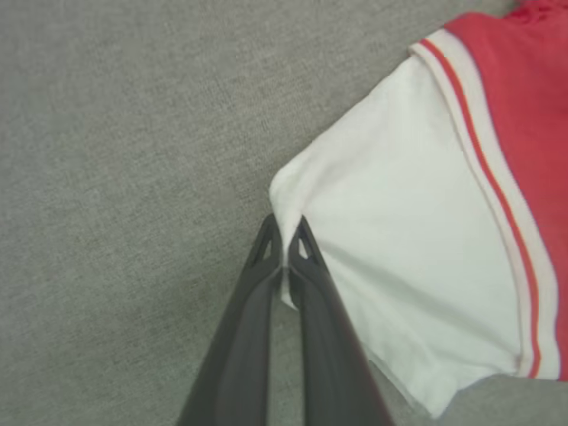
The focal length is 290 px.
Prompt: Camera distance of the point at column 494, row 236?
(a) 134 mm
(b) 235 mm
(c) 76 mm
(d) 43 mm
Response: a

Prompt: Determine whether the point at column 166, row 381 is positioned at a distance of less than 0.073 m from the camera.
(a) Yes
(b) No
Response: b

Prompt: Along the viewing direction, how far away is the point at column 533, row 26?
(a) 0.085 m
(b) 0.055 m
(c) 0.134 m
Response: c

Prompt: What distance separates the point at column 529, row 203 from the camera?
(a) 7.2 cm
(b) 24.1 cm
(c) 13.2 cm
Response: c

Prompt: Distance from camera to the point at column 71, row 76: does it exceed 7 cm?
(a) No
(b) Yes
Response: b

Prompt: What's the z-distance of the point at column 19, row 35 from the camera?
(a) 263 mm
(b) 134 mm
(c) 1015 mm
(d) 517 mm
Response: b

